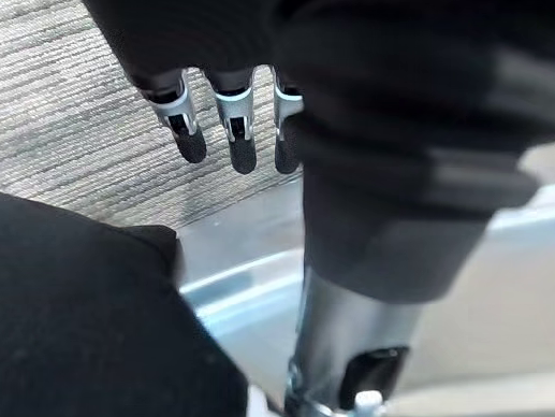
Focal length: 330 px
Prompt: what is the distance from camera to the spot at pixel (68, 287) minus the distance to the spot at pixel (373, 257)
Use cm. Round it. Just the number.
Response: 3

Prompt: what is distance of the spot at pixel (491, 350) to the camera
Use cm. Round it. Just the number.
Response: 9

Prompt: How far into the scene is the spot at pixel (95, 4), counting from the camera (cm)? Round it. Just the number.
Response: 7

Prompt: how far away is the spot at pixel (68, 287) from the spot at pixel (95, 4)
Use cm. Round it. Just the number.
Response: 7

